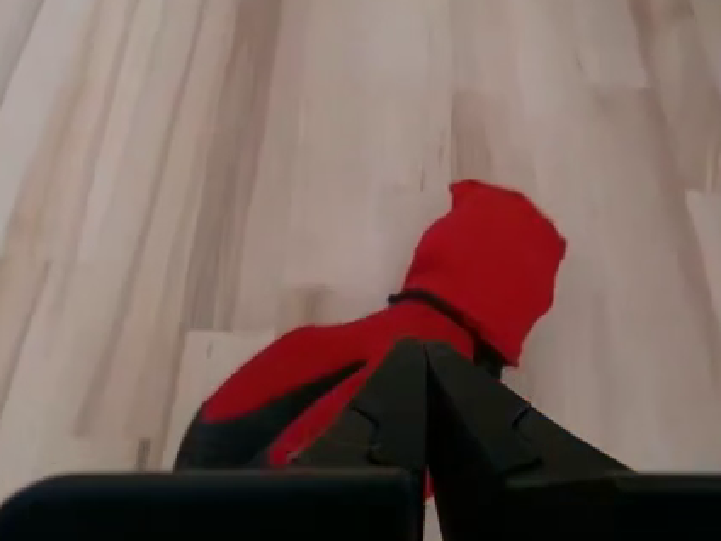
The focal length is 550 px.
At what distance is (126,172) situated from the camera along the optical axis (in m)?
0.292

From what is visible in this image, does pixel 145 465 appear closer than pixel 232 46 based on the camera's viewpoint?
Yes

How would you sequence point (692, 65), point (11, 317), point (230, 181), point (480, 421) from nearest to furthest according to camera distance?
point (480, 421) < point (11, 317) < point (230, 181) < point (692, 65)

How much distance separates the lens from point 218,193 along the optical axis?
0.957ft

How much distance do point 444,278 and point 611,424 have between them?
112 mm

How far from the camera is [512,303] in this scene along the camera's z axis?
22.5 centimetres

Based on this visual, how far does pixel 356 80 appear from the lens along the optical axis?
334mm

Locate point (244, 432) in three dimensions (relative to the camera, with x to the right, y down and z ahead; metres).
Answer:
(-0.040, 0.056, 0.189)

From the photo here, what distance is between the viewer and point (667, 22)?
38.7 cm

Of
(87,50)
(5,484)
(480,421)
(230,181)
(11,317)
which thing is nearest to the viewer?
(480,421)

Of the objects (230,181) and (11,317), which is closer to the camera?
(11,317)

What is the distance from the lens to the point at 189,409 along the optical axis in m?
0.243

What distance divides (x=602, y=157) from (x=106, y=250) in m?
0.282

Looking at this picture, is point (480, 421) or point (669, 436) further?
point (669, 436)

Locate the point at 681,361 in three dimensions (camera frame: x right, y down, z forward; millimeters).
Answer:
(163, 46, 274)

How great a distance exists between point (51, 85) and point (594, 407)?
336 millimetres

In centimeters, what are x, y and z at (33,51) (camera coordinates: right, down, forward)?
(-19.0, -12.7, 32.1)

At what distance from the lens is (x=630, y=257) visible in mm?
298

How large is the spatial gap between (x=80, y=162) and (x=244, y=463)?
0.636 ft

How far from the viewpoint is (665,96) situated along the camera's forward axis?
0.355m

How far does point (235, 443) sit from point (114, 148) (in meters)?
0.188

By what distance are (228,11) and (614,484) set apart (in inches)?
14.74

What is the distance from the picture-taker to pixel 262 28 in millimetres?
346
